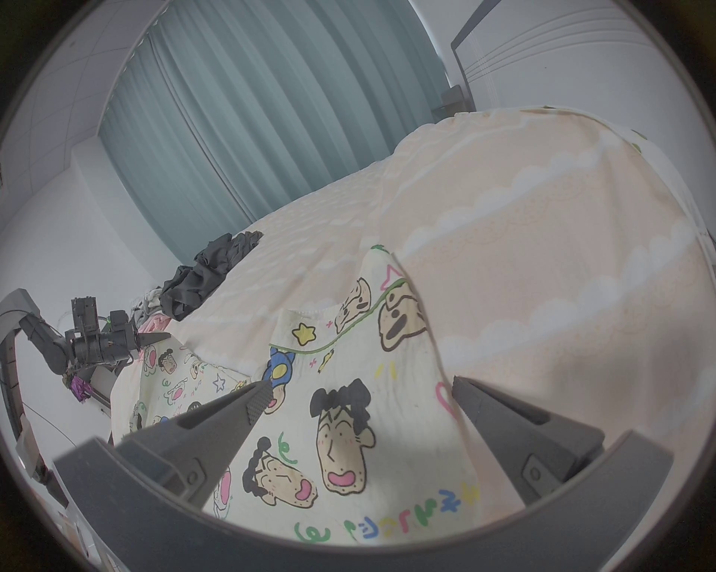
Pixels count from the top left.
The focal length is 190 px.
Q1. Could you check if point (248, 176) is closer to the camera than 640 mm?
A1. No

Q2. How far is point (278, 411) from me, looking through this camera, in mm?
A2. 134 mm

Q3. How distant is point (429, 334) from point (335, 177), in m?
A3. 1.370 m

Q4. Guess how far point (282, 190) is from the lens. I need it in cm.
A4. 131.6 cm

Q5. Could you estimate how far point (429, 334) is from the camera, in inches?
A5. 4.1 in

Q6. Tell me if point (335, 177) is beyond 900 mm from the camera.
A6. Yes

